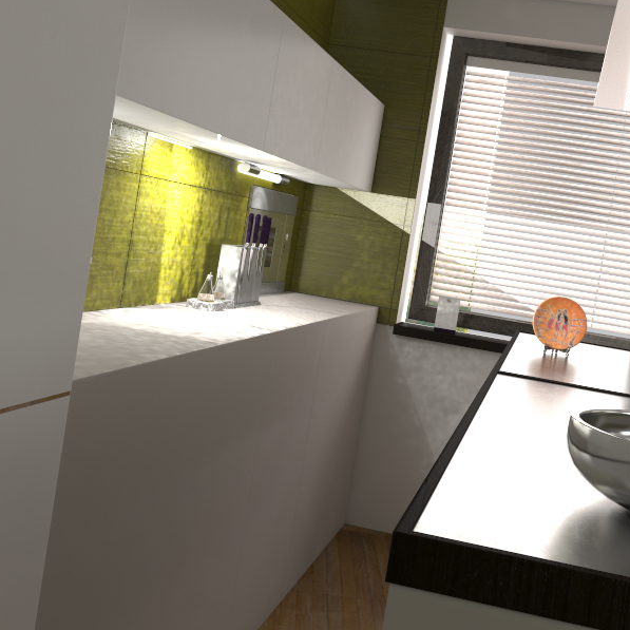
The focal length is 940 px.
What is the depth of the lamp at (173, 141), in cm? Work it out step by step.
Opposite edges: (148, 134), (192, 147)
Actual span ≈ 15.0 cm
Span in the image = √((192 - 148)² + (147 - 134)²) = 46 px
Distance = focal length · actual span / span in the image = 940 · 15.0 / 46 = 306.5 cm
